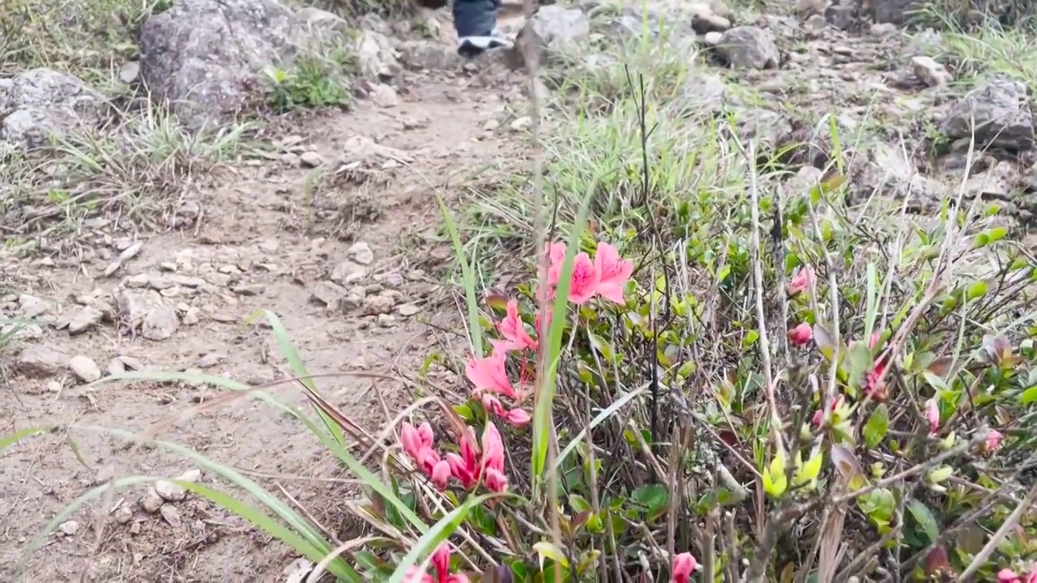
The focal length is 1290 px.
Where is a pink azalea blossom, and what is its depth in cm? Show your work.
Pixel: (424, 453)
Endpoints: (403, 421), (446, 486)
Size in pixels = sqrt((446 - 403)^2 + (486 - 421)^2) = 78 px
True size: about 5.4 cm
Distance = focal length * true size / size in pixels = 1290 * 5.4 / 78 = 89.3 cm
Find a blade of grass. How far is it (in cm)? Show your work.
Pixel: (555, 346)
Endpoints: (533, 496), (592, 181)
Size in pixels = sqrt((592 - 533)^2 + (496 - 181)^2) = 320 px
True size: about 21.1 cm
Distance = focal length * true size / size in pixels = 1290 * 21.1 / 320 = 85.1 cm
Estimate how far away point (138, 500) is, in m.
1.332
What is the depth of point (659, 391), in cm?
101.5
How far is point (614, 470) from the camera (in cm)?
101.3
